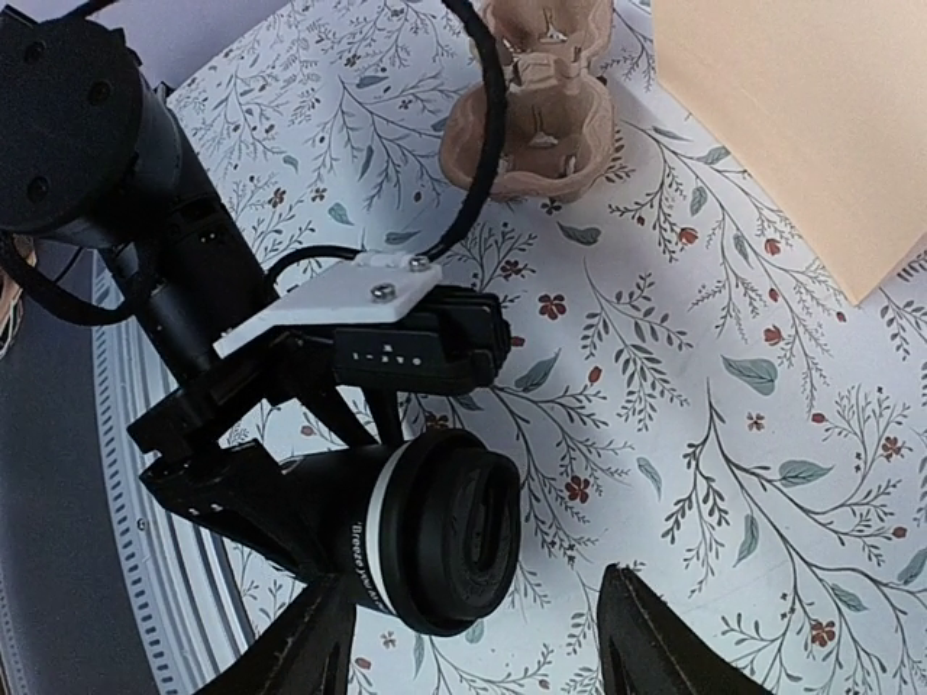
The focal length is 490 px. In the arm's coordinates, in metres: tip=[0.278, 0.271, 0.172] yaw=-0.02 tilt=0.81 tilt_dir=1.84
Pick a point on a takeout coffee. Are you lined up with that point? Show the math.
Takeout coffee: at (435, 536)
Going straight down, the gripper lands at: (563, 539)
Offset right in the image ≈ -0.032 m
Offset up in the image ≈ 0.009 m
Image right, in the arm's axes = (cos(yaw), sin(yaw)) = (cos(-0.02), sin(-0.02)) = (1.000, -0.020)
Image up, in the arm's axes = (-sin(yaw), cos(yaw)) = (0.020, 1.000)
Move = offset right × image right + offset up × image up = -0.032 × (1.000, -0.020) + 0.009 × (0.020, 1.000) = (-0.032, 0.010) m
New position = tip + move = (0.278, 0.271) + (-0.032, 0.010) = (0.246, 0.281) m
Length of the move = √((-0.032)² + 0.010²) = 0.034 m
Lined up (within 0.02 m)? 0.034 ≥ 0.02, so no
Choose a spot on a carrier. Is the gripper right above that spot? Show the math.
Carrier: at (536, 116)
Going straight down, the gripper lands at: (563, 539)
Offset right in the image ≈ 0.009 m, ignoring height (the point only appears left of the landing spot because of the viewpoint)
Offset up in the image ≈ 0.261 m
Image right, in the arm's axes = (cos(yaw), sin(yaw)) = (cos(-0.02), sin(-0.02)) = (1.000, -0.020)
Image up, in the arm's axes = (-sin(yaw), cos(yaw)) = (0.020, 1.000)
Move = offset right × image right + offset up × image up = 0.009 × (1.000, -0.020) + 0.261 × (0.020, 1.000) = (0.014, 0.261) m
New position = tip + move = (0.278, 0.271) + (0.014, 0.261) = (0.292, 0.532) m
Length of the move = √(0.014² + 0.261²) = 0.261 m
Lined up (within 0.02 m)? 0.261 ≥ 0.02, so no
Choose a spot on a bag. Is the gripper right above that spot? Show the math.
Bag: at (810, 116)
Going straight down, the gripper lands at: (563, 539)
Offset right in the image ≈ 0.151 m
Offset up in the image ≈ 0.179 m
Image right, in the arm's axes = (cos(yaw), sin(yaw)) = (cos(-0.02), sin(-0.02)) = (1.000, -0.020)
Image up, in the arm's axes = (-sin(yaw), cos(yaw)) = (0.020, 1.000)
Move = offset right × image right + offset up × image up = 0.151 × (1.000, -0.020) + 0.179 × (0.020, 1.000) = (0.155, 0.176) m
New position = tip + move = (0.278, 0.271) + (0.155, 0.176) = (0.433, 0.447) m
Length of the move = √(0.155² + 0.176²) = 0.235 m
Lined up (within 0.02 m)? 0.235 ≥ 0.02, so no
